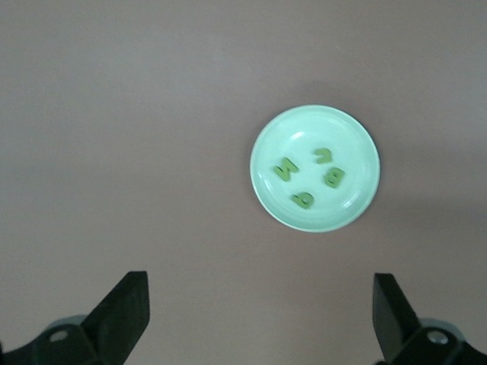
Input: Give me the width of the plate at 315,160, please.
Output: Roughly 20.1 centimeters.
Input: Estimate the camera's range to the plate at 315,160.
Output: It's 61.3 centimeters away.
